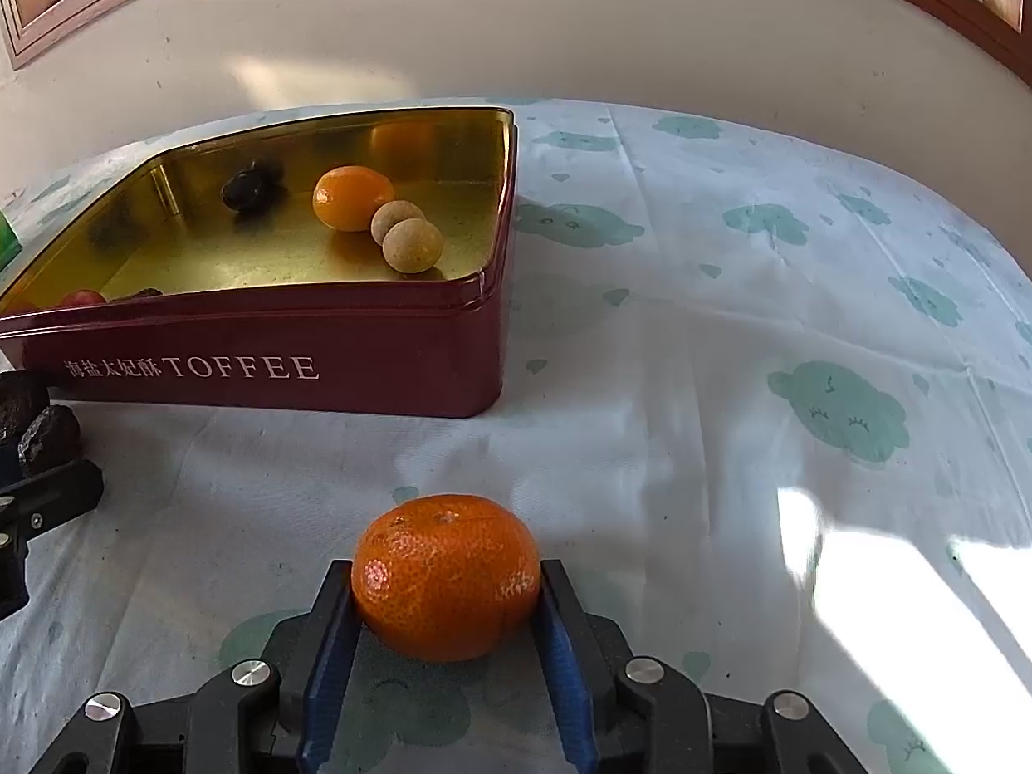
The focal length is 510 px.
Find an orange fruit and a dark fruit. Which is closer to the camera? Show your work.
Orange fruit: pixel (445, 572), depth ≈ 9.6 cm
Dark fruit: pixel (53, 441), depth ≈ 15.1 cm
Comparison: 9.6 < 15.1
Closer: orange fruit
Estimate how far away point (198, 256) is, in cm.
25.1
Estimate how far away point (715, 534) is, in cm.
12.9
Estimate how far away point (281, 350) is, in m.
0.15
